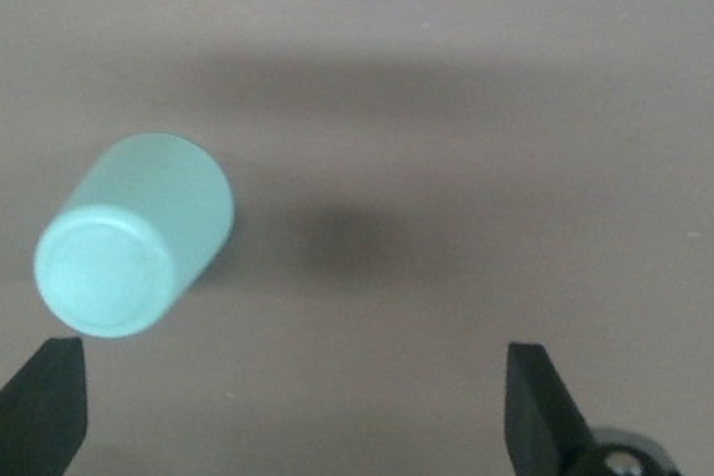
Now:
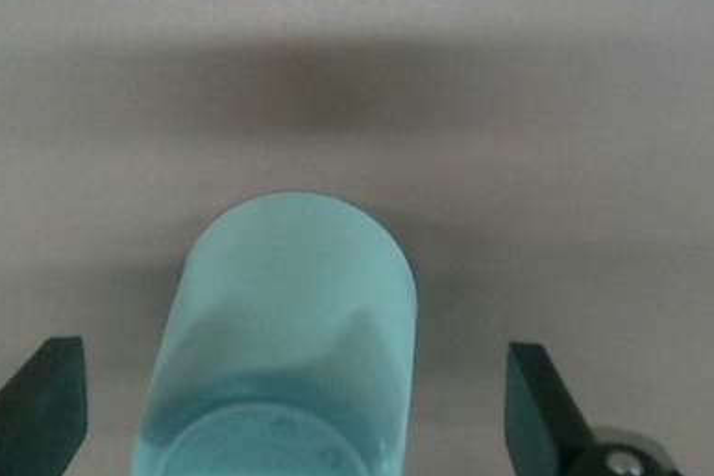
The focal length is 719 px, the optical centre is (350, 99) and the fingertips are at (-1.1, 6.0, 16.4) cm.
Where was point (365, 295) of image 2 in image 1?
[189, 194]
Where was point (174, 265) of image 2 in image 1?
[82, 170]
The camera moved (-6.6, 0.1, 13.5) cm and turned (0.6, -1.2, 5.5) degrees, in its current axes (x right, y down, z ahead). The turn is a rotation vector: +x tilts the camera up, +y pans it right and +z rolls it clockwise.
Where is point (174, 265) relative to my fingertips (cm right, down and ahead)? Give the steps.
Match in image 1: (82, 170)
Lens distortion: small
Corrected for the turn = (82, 170) rotated by (-0.6, 1.2, -5.5) degrees = (107, 202)
Parallax in x = 107 - 174 = -67 px
Pixels from centre = 107 - 350 = -243 px
Depth = (focal length * move right - pixels from centre * move ahead) / parallax = (719 * (-6.6) - (-243) * 13.5) / (-67) = (-4745.4 - (-3280.5)) / (-67) = -1464.9 / (-67) = 21.9 cm
Right of the camera = (x - centre x) * depth / focal length = (174 - 350) * 21.9 / 719 = -5.4 cm
Down from the camera = (y - centre y) * depth / focal length = (265 - 99) * 21.9 / 719 = 5.1 cm
From the fingertips = (right, down, depth) - fingertips = (-5.4, 5.1, 21.9) - (-1.1, 6.0, 16.4) = (-4.3, -0.9, 5.5) cm
Would closing now pinch that exact spot? no
